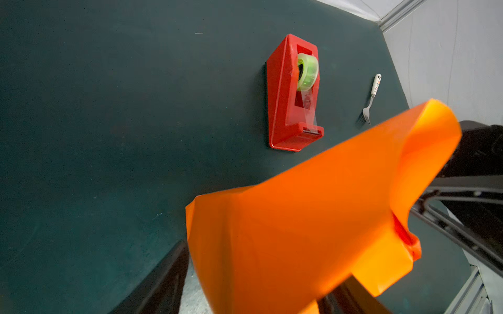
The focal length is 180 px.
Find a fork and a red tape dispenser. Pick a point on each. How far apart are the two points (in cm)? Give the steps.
Fork: pixel (365, 111), depth ≈ 41.3 cm
Red tape dispenser: pixel (292, 62), depth ≈ 24.6 cm
Offset in the image plane ≈ 21.5 cm
Depth offset = 41.3 − 24.6 = 16.7 cm
Straight-line distance = √(offset in the image plane² + depth offset²) = √(21.5² + 16.7²) = 27.2 cm
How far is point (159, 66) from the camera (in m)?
0.233
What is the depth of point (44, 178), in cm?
16.3
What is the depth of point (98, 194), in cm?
17.8
